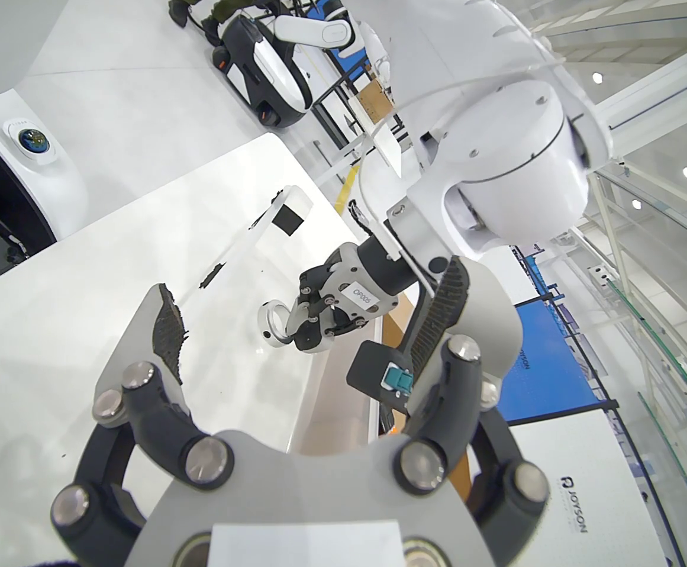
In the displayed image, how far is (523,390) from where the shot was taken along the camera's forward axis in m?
3.00

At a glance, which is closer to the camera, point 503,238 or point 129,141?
point 503,238

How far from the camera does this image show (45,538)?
0.426 feet

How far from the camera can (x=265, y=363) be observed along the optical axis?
308mm

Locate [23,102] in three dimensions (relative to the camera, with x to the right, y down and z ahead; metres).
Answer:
(-0.631, -0.356, 0.445)

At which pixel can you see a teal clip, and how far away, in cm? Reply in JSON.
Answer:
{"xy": [401, 380], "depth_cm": 18.0}

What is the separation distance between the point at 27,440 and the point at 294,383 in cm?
22.7

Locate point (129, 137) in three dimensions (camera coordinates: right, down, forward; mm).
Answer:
(-832, -563, 978)

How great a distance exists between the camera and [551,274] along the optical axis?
16.776 feet

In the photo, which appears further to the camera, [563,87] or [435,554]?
[563,87]

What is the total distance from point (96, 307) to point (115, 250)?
2.11 inches

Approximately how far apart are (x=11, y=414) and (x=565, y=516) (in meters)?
3.13

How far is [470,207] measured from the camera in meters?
0.22

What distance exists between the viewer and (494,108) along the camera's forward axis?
184 mm

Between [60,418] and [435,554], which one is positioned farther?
[60,418]

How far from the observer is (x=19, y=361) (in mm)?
149

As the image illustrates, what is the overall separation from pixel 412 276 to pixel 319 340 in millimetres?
112

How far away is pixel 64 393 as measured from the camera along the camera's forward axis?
0.16 m
